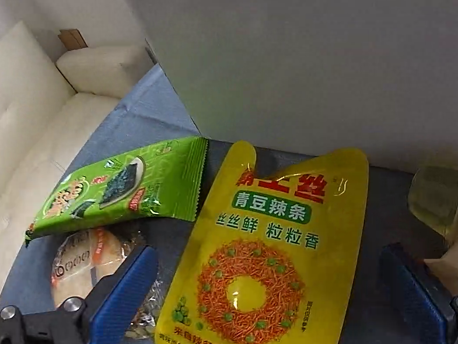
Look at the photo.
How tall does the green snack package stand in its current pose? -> 1.5 inches
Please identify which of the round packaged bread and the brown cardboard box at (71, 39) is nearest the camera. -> the round packaged bread
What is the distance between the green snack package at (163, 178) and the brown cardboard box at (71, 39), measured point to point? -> 44.3 inches
